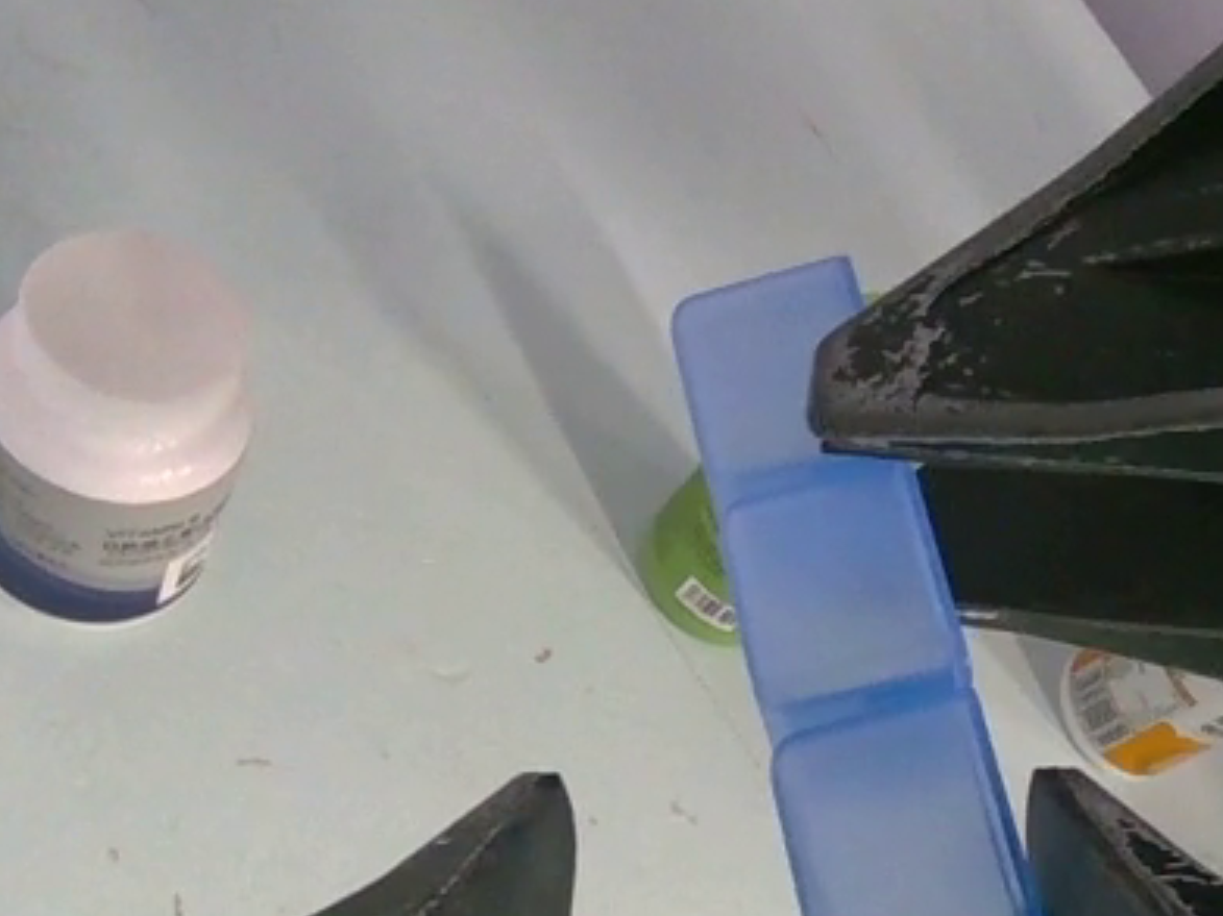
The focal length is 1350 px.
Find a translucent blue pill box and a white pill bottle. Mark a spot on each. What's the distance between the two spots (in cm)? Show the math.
Translucent blue pill box: pixel (883, 770), depth ≈ 13.8 cm
White pill bottle: pixel (111, 426), depth ≈ 24.8 cm
Difference across the image ≈ 14.6 cm
Depth difference = 24.8 − 13.8 = 11.0 cm
Distance = √(difference across the image² + depth difference²) = √(14.6² + 11.0²) = 18.3 cm
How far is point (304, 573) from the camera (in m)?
0.34
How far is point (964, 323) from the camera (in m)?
0.15
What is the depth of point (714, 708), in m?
0.39
